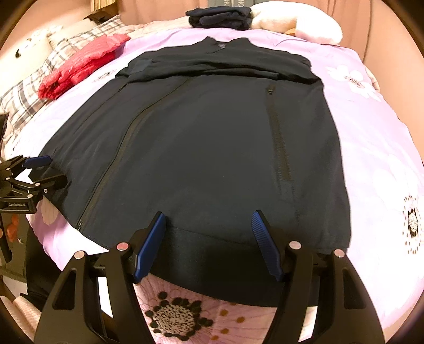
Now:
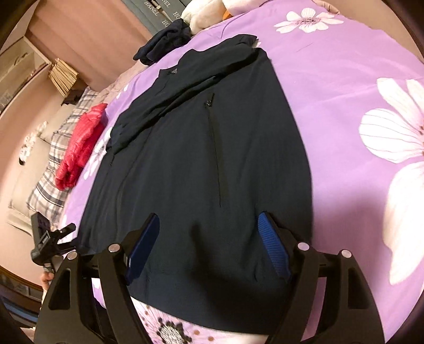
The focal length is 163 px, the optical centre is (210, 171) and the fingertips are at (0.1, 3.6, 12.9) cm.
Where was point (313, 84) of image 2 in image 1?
[353, 130]
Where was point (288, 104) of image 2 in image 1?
[338, 135]
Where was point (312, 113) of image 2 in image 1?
[351, 150]
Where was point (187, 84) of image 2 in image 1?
[251, 64]
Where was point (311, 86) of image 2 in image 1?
[352, 131]
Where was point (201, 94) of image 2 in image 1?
[262, 80]
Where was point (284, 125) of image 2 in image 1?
[333, 147]
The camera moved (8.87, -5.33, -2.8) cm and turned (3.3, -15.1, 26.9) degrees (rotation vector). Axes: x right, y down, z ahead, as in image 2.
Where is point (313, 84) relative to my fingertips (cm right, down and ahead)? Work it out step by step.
In image 1: (353, 130)
Lens distortion: too large to triangulate
Estimated depth ≈ 15.9 cm
Right of the camera ≈ 13.5 cm
Down from the camera ≈ -11.5 cm
From the fingertips = (right, down, depth) − fingertips = (13.5, -11.5, 15.9) − (0.1, 3.6, 12.9) = (13.4, -15.1, 3.0) cm
Between the fingers? no
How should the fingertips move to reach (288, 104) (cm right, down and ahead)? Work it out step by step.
In image 1: (338, 135)
Lens distortion: too large to triangulate
Estimated depth ≈ 16.6 cm
Right of the camera ≈ 9.4 cm
Down from the camera ≈ -8.0 cm
From the fingertips = (right, down, depth) − fingertips = (9.4, -8.0, 16.6) − (0.1, 3.6, 12.9) = (9.3, -11.6, 3.7) cm
Between the fingers? no
